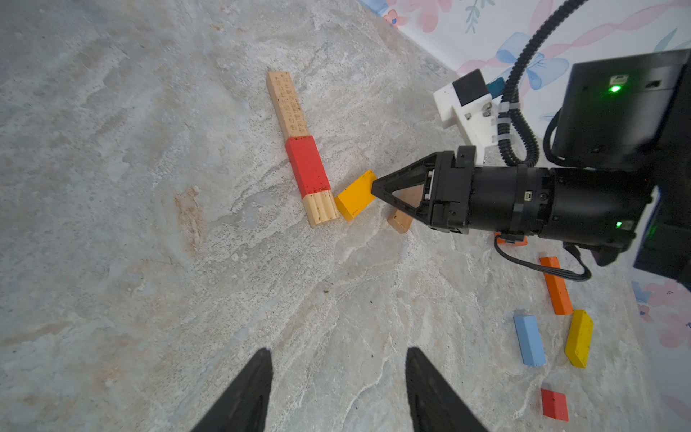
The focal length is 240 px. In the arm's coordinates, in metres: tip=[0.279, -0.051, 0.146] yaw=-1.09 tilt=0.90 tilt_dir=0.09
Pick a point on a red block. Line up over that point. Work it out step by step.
Red block: pixel (301, 147)
Spot straight below the gripper: (273, 332)
Error right in the image ~ 0.010 m
Error up in the image ~ 0.165 m
Image right, in the arm's axes = (cos(yaw), sin(yaw)) = (cos(-1.09), sin(-1.09)) = (0.462, -0.887)
Image up, in the arm's axes = (-sin(yaw), cos(yaw)) = (0.887, 0.462)
Move = error right * image right + error up * image up = 0.010 * (0.462, -0.887) + 0.165 * (0.887, 0.462) = (0.151, 0.067) m
Goal = tip + move = (0.279, -0.051) + (0.151, 0.067) = (0.430, 0.016) m
Length of the move = sqrt(0.151**2 + 0.067**2) = 0.165 m
Lined up before moving (within 0.02 m)? 0.165 >= 0.02, so no
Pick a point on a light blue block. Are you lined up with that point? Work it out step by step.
Light blue block: pixel (526, 323)
Spot straight below the gripper: (273, 332)
Error right in the image ~ 0.350 m
Error up in the image ~ 0.001 m
Image right, in the arm's axes = (cos(yaw), sin(yaw)) = (cos(-1.09), sin(-1.09)) = (0.462, -0.887)
Image up, in the arm's axes = (-sin(yaw), cos(yaw)) = (0.887, 0.462)
Move = error right * image right + error up * image up = 0.350 * (0.462, -0.887) + 0.001 * (0.887, 0.462) = (0.163, -0.310) m
Goal = tip + move = (0.279, -0.051) + (0.163, -0.310) = (0.442, -0.361) m
Length of the move = sqrt(0.163**2 + (-0.310)**2) = 0.350 m
Lined up (within 0.02 m)? 0.350 >= 0.02, so no
